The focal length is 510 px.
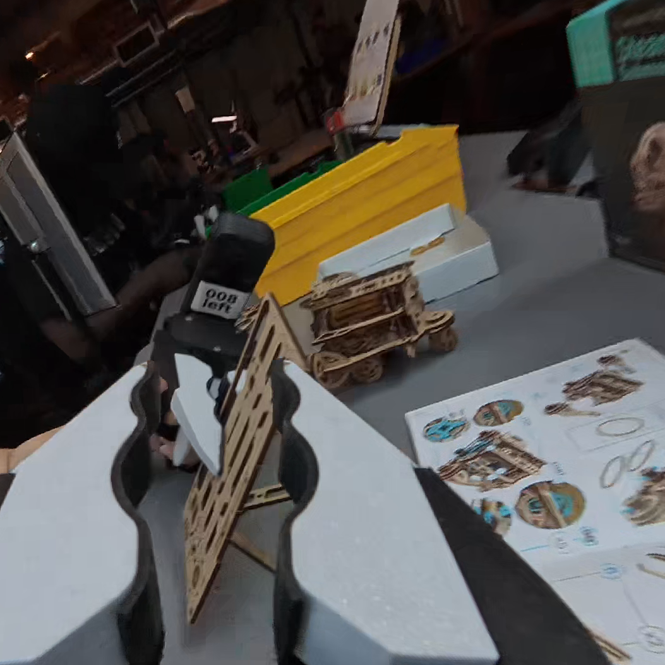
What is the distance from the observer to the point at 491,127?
459.7cm

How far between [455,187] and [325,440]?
2.149 feet

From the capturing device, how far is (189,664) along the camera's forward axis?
24.7 centimetres

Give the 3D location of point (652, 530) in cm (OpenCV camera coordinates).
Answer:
(13.1, 8.8, 24.2)

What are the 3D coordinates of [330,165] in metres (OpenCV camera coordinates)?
(-0.025, -0.341, 1.173)

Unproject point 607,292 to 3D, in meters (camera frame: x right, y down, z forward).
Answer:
(0.191, -0.022, 0.435)

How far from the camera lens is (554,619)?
0.070 meters

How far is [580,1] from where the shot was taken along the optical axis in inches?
97.27

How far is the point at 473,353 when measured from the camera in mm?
429

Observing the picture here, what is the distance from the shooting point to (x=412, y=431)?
1.192 ft

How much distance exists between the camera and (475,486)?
291 millimetres

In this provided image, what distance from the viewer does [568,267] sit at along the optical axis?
495 millimetres

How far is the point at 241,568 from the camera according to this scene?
302 millimetres
